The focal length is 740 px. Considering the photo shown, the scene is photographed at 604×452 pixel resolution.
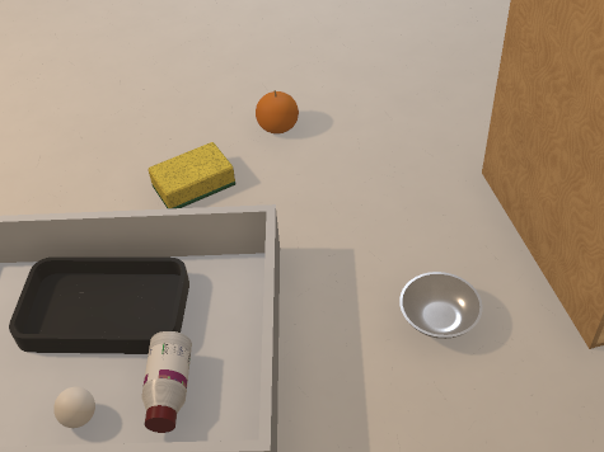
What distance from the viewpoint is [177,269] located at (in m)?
0.867

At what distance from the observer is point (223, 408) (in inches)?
29.77

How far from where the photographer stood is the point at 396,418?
0.744 metres

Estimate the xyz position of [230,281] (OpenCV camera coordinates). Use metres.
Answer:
(-0.083, 0.065, 0.869)

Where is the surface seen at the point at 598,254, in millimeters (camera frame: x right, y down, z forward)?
(288, 28, 728)

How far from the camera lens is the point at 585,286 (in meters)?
0.767

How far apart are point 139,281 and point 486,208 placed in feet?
1.430

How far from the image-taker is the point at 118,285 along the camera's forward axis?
34.21 inches

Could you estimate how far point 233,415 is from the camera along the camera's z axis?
2.460ft

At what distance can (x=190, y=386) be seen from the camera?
2.543ft

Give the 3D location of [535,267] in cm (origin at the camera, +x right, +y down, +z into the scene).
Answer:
(27.1, 4.8, 86.7)

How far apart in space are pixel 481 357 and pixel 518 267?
0.136 meters

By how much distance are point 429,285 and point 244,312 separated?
20.9 centimetres

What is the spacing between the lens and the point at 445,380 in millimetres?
770

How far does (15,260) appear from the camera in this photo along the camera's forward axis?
2.961ft
